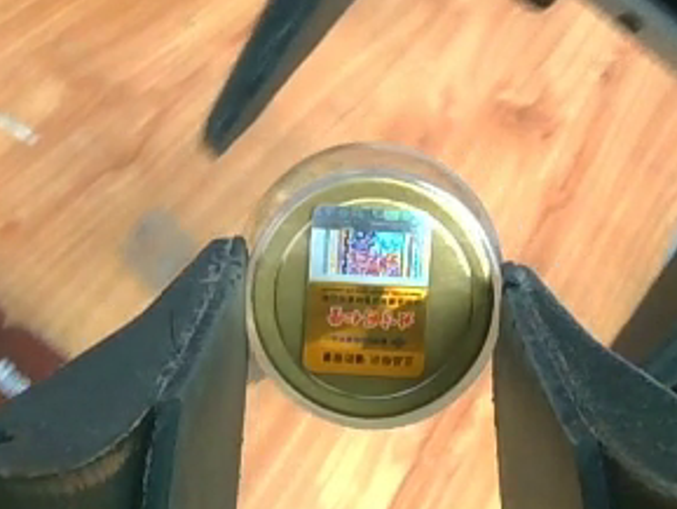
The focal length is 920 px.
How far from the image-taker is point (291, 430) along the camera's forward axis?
15.19 inches

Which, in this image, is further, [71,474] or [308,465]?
[308,465]

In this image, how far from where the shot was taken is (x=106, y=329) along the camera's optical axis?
1.220ft

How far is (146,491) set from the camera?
75mm

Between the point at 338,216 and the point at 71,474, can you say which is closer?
the point at 71,474

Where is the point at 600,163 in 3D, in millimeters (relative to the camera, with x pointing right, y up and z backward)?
(156, 54, -536)

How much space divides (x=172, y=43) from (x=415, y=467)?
229 mm

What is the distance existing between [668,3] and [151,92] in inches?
11.03

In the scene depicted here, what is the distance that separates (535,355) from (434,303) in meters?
0.04

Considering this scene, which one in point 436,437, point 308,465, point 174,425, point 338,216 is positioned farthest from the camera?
point 436,437

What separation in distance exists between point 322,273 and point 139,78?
1.040 ft

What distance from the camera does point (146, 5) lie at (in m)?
0.45

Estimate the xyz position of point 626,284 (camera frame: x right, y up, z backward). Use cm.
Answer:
(15.9, -1.6, -50.1)

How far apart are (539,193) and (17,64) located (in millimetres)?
277

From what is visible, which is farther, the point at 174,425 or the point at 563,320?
the point at 563,320

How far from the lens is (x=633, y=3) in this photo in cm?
19.9

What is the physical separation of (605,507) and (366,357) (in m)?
0.07

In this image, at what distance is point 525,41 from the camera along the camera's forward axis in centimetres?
55.6

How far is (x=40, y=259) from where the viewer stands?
0.37 m

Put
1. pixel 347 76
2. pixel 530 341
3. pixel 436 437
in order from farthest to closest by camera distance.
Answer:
pixel 347 76 > pixel 436 437 > pixel 530 341

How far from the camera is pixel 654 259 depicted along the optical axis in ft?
1.70

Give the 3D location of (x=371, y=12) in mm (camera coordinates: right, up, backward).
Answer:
(19, 137, -511)

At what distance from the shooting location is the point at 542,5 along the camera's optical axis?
0.680ft
